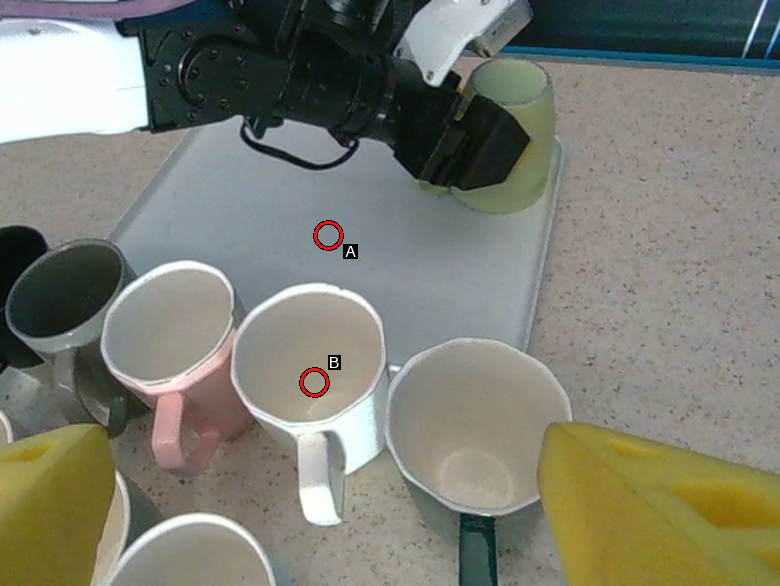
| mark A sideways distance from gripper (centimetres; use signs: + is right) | 0.8 |
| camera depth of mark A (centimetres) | 49.8 |
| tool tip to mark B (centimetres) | 29.5 |
